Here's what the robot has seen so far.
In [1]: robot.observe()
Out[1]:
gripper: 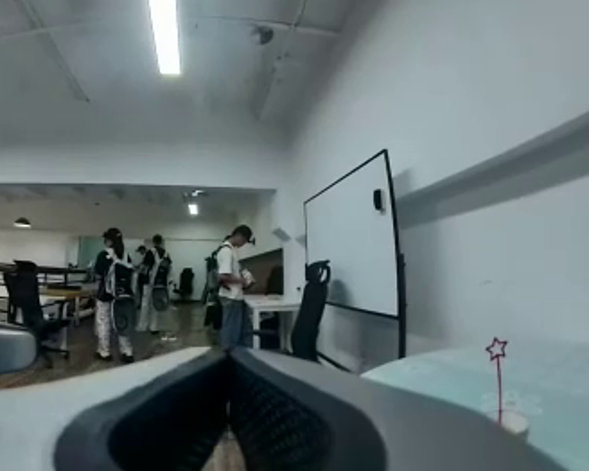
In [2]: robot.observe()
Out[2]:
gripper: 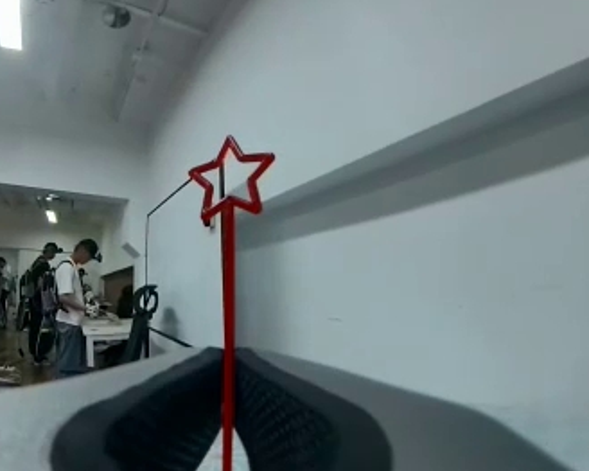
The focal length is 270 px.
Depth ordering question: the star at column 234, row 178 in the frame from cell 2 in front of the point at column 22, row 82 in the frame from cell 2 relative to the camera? yes
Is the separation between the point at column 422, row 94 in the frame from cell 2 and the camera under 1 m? yes
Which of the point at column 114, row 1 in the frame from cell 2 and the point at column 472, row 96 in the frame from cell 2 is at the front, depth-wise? point at column 472, row 96 in the frame from cell 2
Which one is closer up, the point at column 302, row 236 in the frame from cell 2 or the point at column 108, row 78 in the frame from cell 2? point at column 302, row 236 in the frame from cell 2
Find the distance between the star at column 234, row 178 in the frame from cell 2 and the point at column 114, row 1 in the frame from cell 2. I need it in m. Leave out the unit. 1.66
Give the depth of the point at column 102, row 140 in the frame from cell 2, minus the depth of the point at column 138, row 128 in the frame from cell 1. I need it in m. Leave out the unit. -0.50
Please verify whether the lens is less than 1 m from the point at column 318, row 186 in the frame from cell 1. no
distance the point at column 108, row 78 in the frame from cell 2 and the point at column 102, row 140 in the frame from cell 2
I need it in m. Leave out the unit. 0.77
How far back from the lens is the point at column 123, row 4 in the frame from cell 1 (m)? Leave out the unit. 1.56
